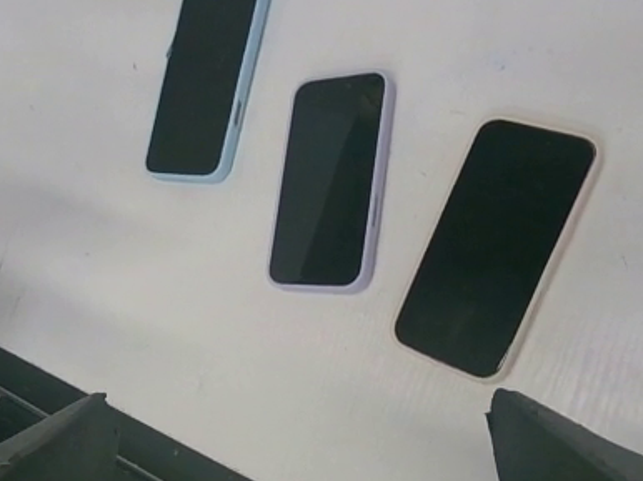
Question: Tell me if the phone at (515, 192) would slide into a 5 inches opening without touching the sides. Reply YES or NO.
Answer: YES

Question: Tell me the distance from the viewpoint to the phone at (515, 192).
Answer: Approximately 0.375 meters.

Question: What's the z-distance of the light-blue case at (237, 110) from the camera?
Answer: About 0.491 meters.

